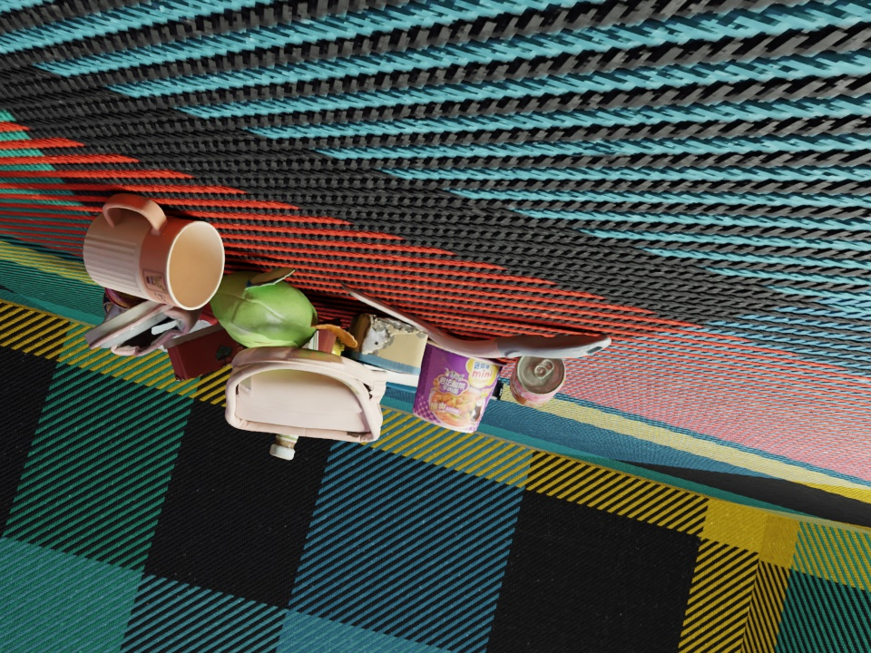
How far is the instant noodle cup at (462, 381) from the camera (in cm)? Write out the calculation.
Opposite edges: (420, 368), (495, 390)
Physical size across the line of sight ≈ 9.9 cm
Size in pixels = √((495 - 420)² + (390 - 368)²) = 78 px
Focal length ≈ 830 px
Distance = focal length × physical size / size in pixels = 830 × 9.9 / 78 = 105.3 cm
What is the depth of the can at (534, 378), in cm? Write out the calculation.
Opposite edges: (509, 379), (565, 379)
Physical size across the line of sight ≈ 6.6 cm
Size in pixels = 565 - 509 = 56 px
Distance = focal length × physical size / size in pixels = 830 × 6.6 / 56 = 97.8 cm
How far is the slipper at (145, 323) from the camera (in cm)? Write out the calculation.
Opposite edges: (88, 346), (198, 310)
Physical size across the line of sight ≈ 14.1 cm
Size in pixels = √((198 - 88)² + (346 - 310)²) = 116 px
Distance = focal length × physical size / size in pixels = 830 × 14.1 / 116 = 100.9 cm
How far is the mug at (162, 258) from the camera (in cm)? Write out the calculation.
Opposite edges: (86, 232), (223, 272)
Physical size across the line of sight ≈ 13.3 cm
Size in pixels = √((223 - 86)² + (272 - 232)²) = 143 px
Distance = focal length × physical size / size in pixels = 830 × 13.3 / 143 = 77.2 cm
